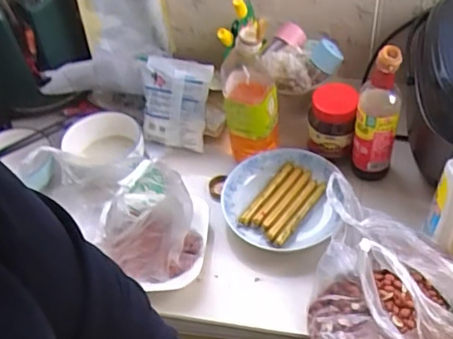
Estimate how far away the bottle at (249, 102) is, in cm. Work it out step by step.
Edge pixels: (241, 29), (258, 153)
True span: about 19.7 cm
Span in pixels = sqrt((258 - 241)^2 + (153 - 29)^2) = 125 px
Focal length: about 550 px
Depth = focal length * true span / span in pixels = 550 * 19.7 / 125 = 86.7 cm
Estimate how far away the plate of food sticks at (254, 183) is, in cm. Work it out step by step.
Edge pixels: (222, 213), (337, 214)
True span: about 18.0 cm
Span in pixels = sqrt((337 - 222)^2 + (214 - 213)^2) = 115 px
Depth = focal length * true span / span in pixels = 550 * 18.0 / 115 = 86.1 cm
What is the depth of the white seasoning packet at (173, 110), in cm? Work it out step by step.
Edge pixels: (176, 58), (176, 147)
True span: about 15.1 cm
Span in pixels = 147 - 58 = 89 px
Depth = focal length * true span / span in pixels = 550 * 15.1 / 89 = 93.3 cm
